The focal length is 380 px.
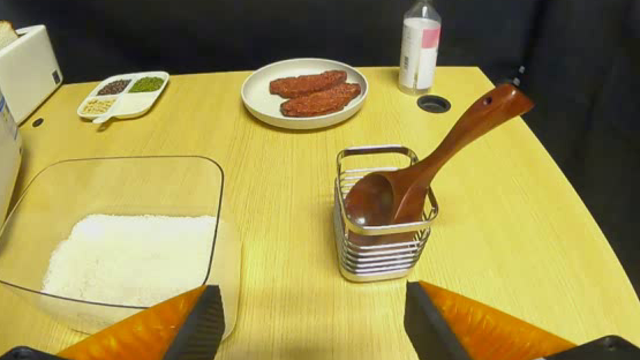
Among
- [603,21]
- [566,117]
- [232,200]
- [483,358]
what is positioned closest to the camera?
[483,358]

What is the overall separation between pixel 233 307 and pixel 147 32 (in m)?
0.67

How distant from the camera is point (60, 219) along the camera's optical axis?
1.112ft

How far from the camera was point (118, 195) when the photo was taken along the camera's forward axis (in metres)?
0.37

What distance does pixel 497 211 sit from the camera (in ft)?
1.28

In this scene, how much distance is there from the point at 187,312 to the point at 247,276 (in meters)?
0.23

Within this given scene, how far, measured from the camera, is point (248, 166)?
0.47m

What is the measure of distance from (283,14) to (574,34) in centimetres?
67.9

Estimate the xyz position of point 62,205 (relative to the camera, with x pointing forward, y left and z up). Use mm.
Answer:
(338, 283, -44)

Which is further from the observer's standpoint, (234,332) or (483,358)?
(234,332)

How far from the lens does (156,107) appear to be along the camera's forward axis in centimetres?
57.7

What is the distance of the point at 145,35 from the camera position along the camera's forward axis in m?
0.67

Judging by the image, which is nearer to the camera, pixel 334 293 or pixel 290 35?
pixel 334 293

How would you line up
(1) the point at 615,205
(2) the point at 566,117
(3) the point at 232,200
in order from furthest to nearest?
(2) the point at 566,117 > (1) the point at 615,205 > (3) the point at 232,200

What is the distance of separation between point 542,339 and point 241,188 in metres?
0.39

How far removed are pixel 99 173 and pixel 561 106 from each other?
94.5 cm

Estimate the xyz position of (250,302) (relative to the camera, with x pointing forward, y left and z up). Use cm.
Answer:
(31.9, 6.2, -13.0)

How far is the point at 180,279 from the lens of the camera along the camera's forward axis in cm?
32.4

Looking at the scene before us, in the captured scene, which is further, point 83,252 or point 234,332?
point 83,252

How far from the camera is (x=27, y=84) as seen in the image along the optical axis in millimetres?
528

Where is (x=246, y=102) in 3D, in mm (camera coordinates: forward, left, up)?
(546, 113, 134)

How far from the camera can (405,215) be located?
0.29 m

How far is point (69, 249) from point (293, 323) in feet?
0.84
